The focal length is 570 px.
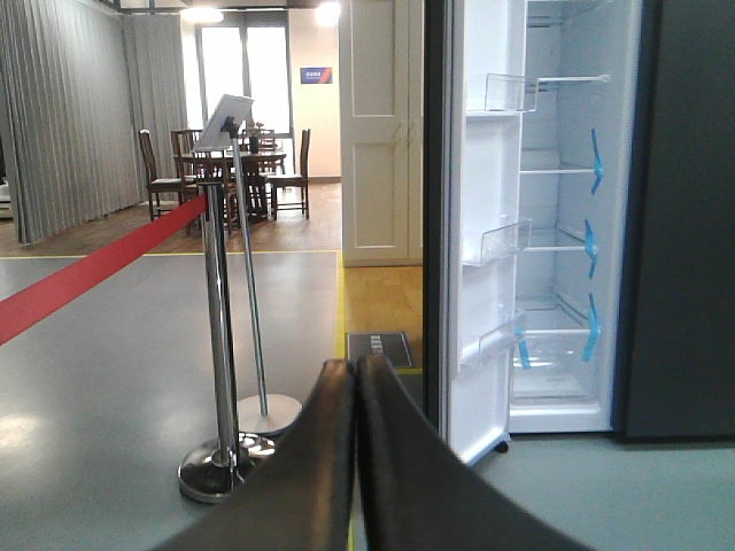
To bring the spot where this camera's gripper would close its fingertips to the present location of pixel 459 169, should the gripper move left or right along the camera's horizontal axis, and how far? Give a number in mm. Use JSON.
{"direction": "right", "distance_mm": 268}

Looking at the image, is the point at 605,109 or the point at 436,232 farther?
the point at 605,109

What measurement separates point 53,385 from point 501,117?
207.7 centimetres

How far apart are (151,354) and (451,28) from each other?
6.696 ft

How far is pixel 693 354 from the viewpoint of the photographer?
1773mm

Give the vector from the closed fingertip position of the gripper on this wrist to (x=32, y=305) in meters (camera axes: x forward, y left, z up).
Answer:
(0.580, 0.393, -0.041)

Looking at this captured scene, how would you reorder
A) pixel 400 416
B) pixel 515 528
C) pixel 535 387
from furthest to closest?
pixel 535 387 → pixel 400 416 → pixel 515 528

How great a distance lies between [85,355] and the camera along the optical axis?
8.807 feet

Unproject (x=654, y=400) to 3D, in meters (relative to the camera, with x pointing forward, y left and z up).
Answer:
(1.785, -0.932, -0.476)

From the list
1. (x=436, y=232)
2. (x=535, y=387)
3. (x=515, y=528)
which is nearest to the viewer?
(x=515, y=528)

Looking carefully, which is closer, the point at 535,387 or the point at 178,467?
the point at 178,467

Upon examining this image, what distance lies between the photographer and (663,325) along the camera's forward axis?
1.746 m

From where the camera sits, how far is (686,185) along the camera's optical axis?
165.7 cm

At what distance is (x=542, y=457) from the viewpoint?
1768 millimetres

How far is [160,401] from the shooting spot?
2221mm

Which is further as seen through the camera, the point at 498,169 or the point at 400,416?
the point at 498,169

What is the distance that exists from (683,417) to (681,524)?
0.407 meters

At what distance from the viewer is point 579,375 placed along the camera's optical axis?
6.454ft

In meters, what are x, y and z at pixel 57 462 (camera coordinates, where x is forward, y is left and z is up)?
(1.839, 0.952, -0.690)

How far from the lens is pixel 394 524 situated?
6.6 cm

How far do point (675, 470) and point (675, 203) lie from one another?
0.796 m

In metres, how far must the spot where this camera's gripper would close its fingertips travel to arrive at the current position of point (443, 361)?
1.461

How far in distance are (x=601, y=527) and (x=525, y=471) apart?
0.880 ft

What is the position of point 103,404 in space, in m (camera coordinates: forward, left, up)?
(2.212, 0.968, -0.608)

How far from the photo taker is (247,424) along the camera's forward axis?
1986 millimetres

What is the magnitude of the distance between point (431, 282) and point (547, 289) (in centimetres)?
80.1

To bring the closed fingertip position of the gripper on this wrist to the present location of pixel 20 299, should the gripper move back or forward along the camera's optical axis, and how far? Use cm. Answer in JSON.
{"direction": "forward", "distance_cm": 56.3}
